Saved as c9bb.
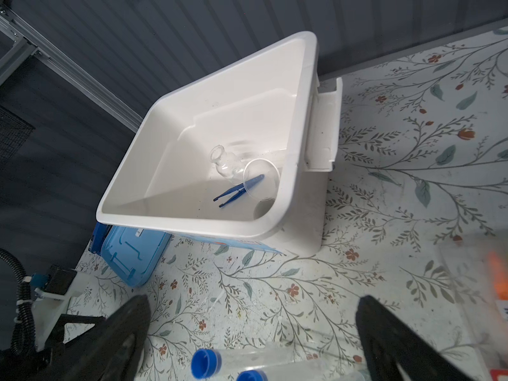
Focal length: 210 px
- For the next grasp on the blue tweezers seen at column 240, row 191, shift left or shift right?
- Left
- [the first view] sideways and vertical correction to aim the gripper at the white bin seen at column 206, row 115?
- Left by 8.3 cm and up by 1.8 cm
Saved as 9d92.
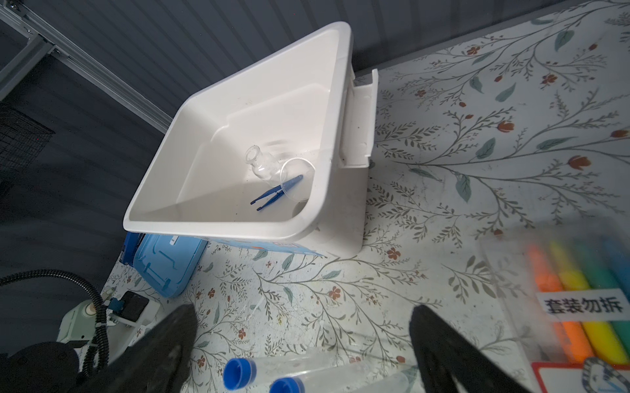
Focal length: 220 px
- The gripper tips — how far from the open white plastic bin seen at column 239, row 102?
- Around 34.9 cm
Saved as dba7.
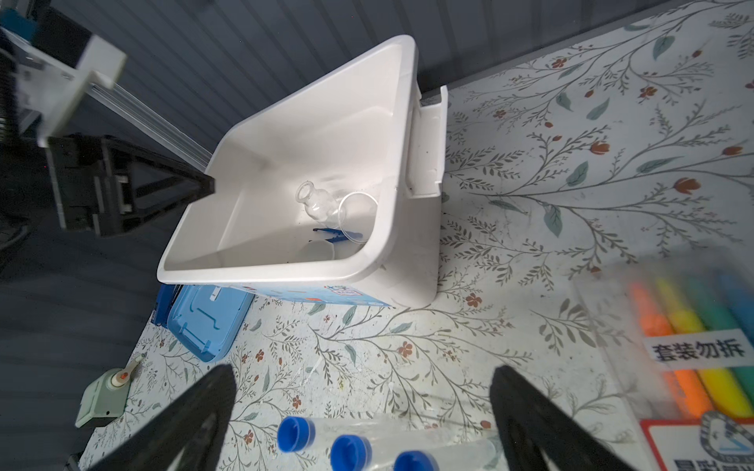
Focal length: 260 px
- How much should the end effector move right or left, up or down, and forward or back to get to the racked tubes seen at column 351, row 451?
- Left by 0.5 cm, down by 6.6 cm and forward by 1.0 cm
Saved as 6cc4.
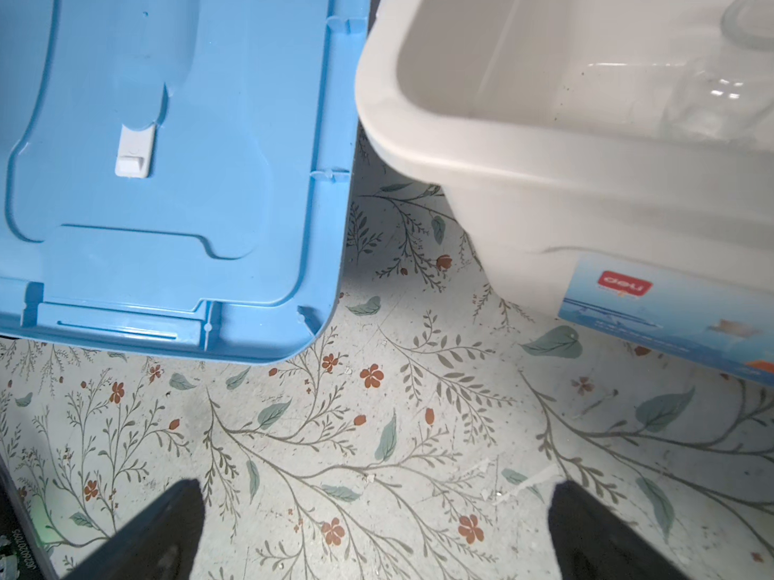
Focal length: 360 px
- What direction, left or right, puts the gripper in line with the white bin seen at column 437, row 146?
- Right
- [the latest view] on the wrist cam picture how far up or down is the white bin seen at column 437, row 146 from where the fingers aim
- Up by 7.9 cm
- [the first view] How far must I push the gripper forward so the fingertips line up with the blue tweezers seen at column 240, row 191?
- Around 31.1 cm
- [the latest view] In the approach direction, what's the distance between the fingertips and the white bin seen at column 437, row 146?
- Around 3.1 cm
